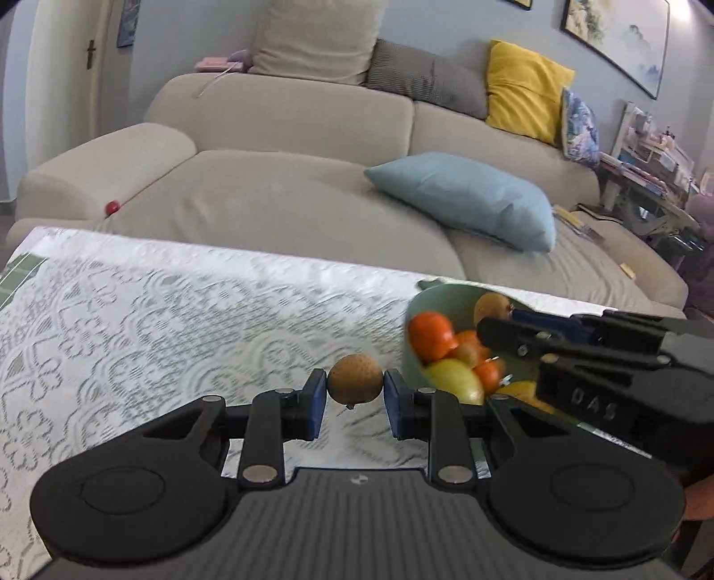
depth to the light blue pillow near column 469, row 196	0.67 meters.
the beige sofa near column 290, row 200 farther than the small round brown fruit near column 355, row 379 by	0.50 meters.
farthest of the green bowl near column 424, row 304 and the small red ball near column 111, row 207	The small red ball.
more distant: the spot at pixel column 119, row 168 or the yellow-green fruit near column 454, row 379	The spot at pixel column 119, row 168.
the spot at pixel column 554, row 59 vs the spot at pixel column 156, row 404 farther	The spot at pixel column 554, row 59.
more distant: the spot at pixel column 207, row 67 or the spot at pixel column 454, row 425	The spot at pixel column 207, row 67.
